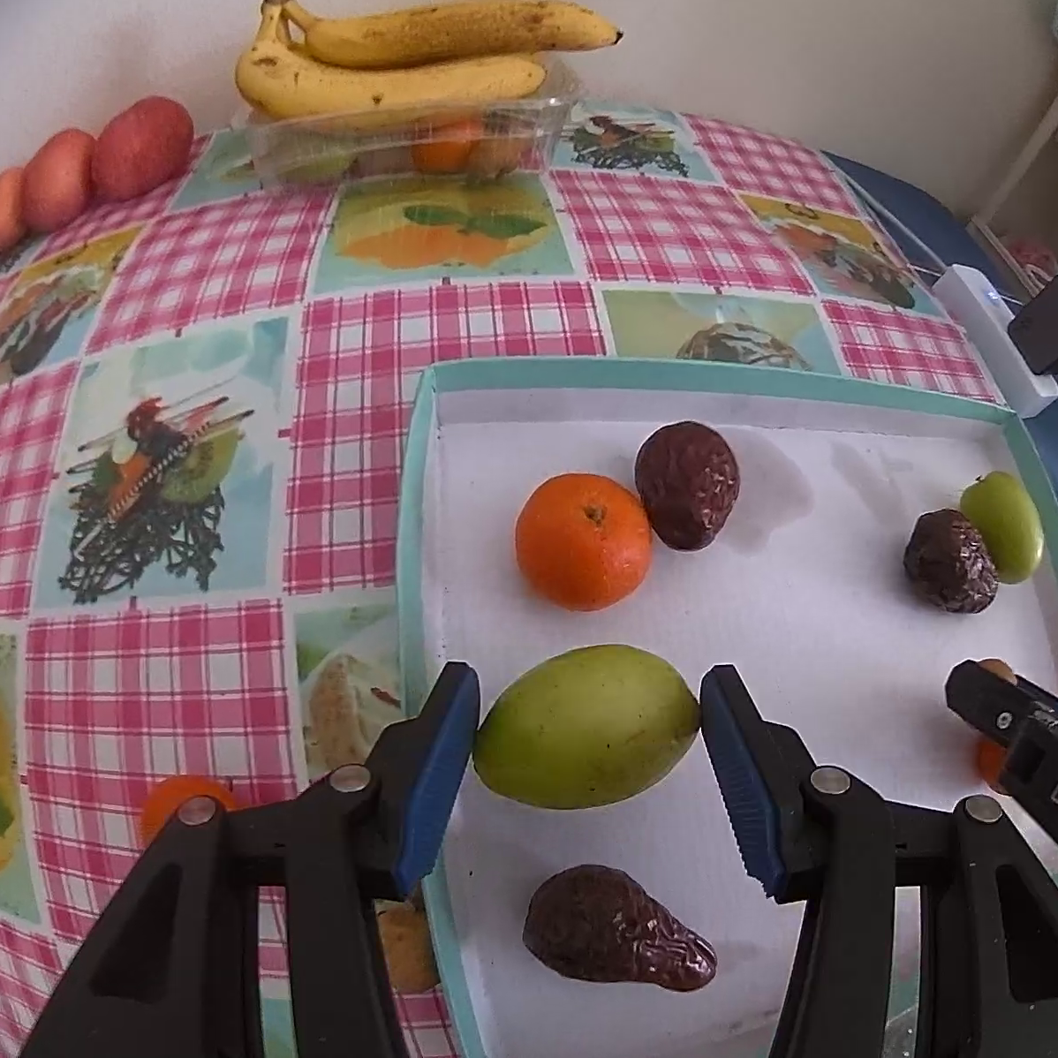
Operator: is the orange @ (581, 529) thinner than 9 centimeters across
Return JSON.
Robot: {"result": true}
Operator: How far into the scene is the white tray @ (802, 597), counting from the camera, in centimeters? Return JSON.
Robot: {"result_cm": 17.5}
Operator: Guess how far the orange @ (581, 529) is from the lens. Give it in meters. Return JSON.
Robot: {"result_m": 0.137}
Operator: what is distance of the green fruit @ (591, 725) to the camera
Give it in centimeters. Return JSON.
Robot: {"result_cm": 10.2}
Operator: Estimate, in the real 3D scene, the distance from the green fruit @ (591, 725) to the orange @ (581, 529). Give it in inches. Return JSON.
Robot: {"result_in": 2.1}
